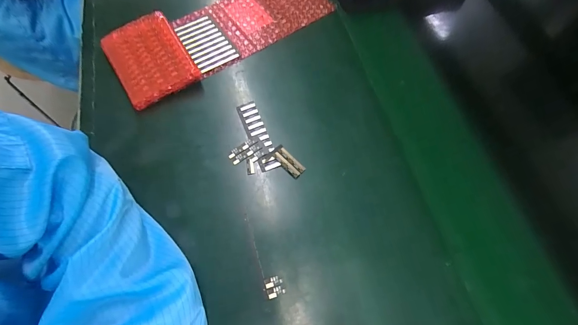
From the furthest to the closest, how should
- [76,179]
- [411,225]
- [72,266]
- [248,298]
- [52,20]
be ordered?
[52,20] > [411,225] > [248,298] > [76,179] > [72,266]

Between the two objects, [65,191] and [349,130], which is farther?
[349,130]

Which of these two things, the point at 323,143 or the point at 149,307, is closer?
the point at 149,307

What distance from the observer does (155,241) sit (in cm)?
28.8

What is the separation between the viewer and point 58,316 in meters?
0.223

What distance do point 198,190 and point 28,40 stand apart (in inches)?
22.53

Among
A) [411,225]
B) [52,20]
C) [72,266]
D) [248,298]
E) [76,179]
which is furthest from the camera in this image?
[52,20]

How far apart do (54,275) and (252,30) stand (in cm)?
37.8

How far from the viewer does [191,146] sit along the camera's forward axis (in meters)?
0.347

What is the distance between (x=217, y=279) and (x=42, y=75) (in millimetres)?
715

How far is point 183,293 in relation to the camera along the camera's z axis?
9.65 inches

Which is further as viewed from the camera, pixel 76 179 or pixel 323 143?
pixel 323 143

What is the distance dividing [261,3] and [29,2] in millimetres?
476

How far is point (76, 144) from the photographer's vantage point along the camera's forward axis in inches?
9.65

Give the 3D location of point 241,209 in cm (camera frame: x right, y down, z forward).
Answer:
(-5.3, 5.3, 32.3)

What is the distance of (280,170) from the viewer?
0.344 m

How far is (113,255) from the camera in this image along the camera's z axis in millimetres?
241

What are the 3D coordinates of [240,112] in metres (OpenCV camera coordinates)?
(-0.063, -0.065, 0.371)

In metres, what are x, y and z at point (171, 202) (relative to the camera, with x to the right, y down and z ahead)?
(-0.132, 0.045, 0.323)

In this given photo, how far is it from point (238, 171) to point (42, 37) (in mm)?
581

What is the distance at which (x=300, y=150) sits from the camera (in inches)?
13.75

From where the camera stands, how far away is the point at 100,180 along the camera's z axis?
264 millimetres

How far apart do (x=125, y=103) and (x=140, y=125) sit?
0.038 m
